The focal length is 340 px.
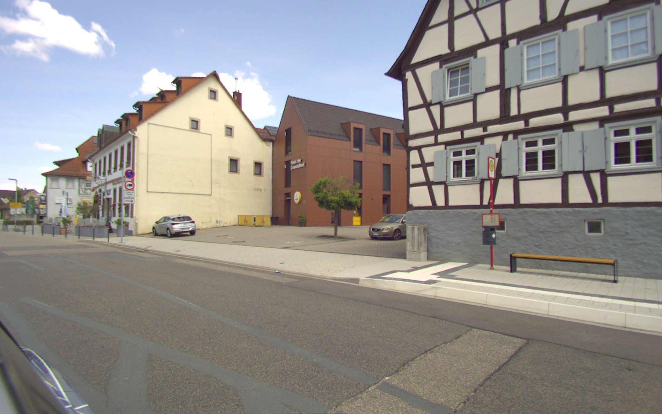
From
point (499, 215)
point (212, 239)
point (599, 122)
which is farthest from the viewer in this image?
point (212, 239)

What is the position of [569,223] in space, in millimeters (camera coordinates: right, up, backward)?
(6217, -429, -8786)

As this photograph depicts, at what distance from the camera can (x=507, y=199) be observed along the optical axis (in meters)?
9.74

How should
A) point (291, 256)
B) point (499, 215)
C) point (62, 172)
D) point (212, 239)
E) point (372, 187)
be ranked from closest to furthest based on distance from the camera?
point (499, 215)
point (291, 256)
point (212, 239)
point (372, 187)
point (62, 172)

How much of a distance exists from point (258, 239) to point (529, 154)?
1647 cm

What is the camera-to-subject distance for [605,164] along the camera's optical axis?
831cm

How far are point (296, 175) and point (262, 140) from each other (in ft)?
22.6

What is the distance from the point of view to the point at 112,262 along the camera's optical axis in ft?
44.0

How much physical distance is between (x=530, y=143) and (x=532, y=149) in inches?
10.2

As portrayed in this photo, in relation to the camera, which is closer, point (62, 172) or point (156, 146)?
point (156, 146)

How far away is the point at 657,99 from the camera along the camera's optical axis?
305 inches

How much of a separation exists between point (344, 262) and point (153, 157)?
20.9 m

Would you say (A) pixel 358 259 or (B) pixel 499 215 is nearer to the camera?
(B) pixel 499 215

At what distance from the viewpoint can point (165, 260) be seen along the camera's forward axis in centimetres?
1447

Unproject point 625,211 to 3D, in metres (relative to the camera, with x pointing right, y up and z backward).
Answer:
(7.02, -0.12, -8.06)

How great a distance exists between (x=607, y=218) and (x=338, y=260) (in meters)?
7.90

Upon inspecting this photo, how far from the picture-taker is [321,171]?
2926 cm

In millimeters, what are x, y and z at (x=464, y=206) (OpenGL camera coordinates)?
(4257, -23, -10528)

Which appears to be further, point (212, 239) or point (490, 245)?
point (212, 239)

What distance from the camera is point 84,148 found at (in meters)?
58.2

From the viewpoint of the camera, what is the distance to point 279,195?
108 ft

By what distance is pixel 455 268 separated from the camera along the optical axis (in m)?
10.1

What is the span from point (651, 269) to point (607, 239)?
98 centimetres
